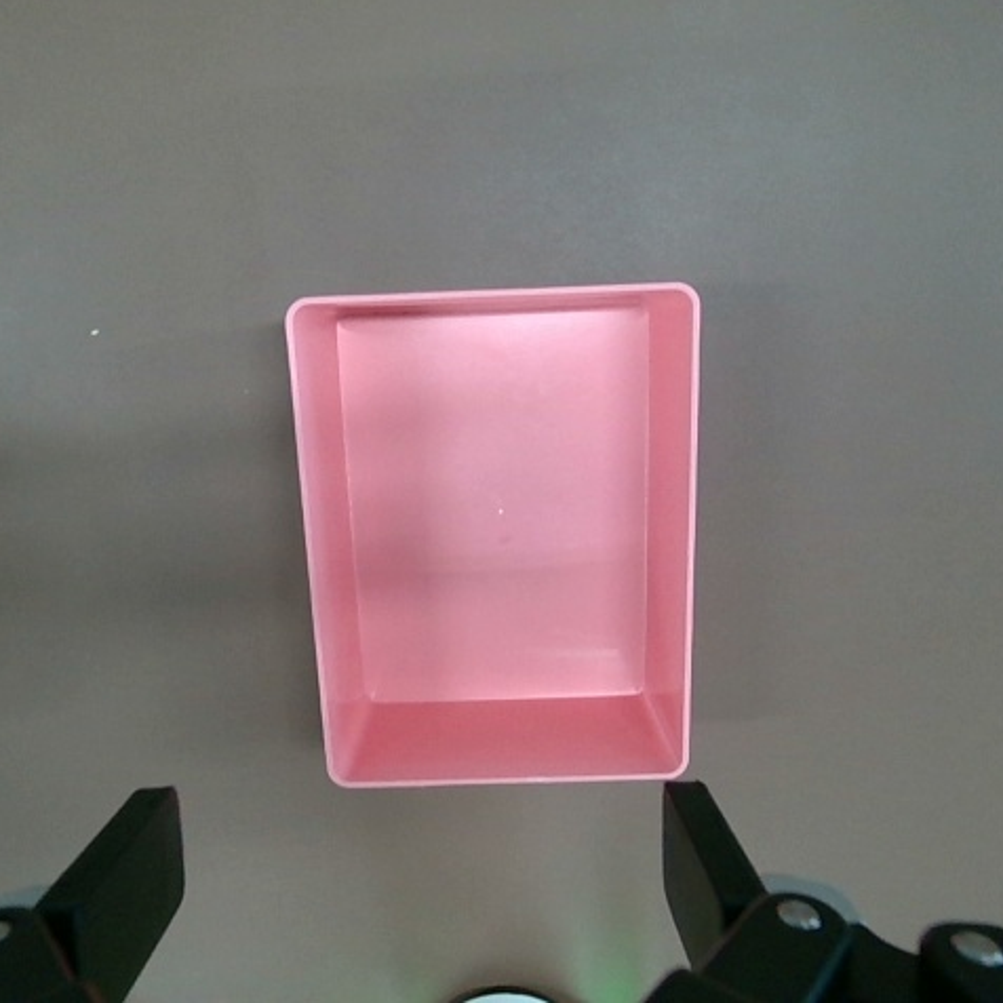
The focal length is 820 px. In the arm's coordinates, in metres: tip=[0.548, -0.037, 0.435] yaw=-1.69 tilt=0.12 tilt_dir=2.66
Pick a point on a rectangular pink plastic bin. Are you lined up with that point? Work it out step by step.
Rectangular pink plastic bin: pixel (498, 439)
Spot straight below the gripper: (481, 444)
Gap right in the picture ≈ 0.013 m
Gap up in the picture ≈ 0.004 m
Picture right, in the arm's axes = (cos(yaw), sin(yaw)) = (cos(-1.69), sin(-1.69)) = (-0.119, -0.993)
Picture up, in the arm's axes = (-sin(yaw), cos(yaw)) = (0.993, -0.119)
Move = gap right × picture right + gap up × picture up = 0.013 × (-0.119, -0.993) + 0.004 × (0.993, -0.119) = (0.002, -0.013) m
New position = tip + move = (0.548, -0.037) + (0.002, -0.013) = (0.550, -0.050) m
Length of the move = √(0.002² + (-0.013)²) = 0.013 m
Lined up (within 0.02 m)? 0.013 < 0.02, so yes
